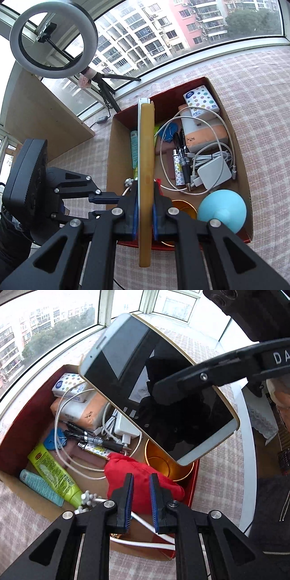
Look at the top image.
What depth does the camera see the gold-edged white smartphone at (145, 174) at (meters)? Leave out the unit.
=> 0.086
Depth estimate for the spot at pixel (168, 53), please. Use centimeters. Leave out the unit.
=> 40.3
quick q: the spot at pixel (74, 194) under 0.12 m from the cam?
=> no
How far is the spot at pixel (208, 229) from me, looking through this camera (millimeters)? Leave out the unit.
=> 61
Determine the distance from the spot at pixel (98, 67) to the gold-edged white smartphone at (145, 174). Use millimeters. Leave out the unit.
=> 507
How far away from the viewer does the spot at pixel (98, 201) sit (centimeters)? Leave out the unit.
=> 17.0
